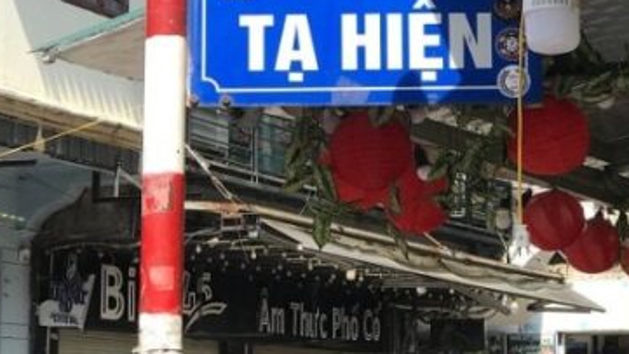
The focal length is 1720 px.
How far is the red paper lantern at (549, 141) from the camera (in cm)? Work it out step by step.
Edges: (509, 137), (591, 137)
Actual size ≈ 31.3 cm
Size in the image = 591 − 509 = 82 px
Depth = focal length × actual size / size in the image = 1720 × 31.3 / 82 = 656.5 cm
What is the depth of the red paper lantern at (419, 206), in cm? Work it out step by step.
Edges: (417, 169), (417, 235)
Actual size ≈ 29.5 cm
Size in the image = 235 − 169 = 66 px
Depth = focal length × actual size / size in the image = 1720 × 29.5 / 66 = 768.8 cm
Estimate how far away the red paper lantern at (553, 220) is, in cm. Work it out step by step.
Edges: (522, 220), (585, 220)
Actual size ≈ 31.3 cm
Size in the image = 585 − 522 = 63 px
Depth = focal length × actual size / size in the image = 1720 × 31.3 / 63 = 854.5 cm
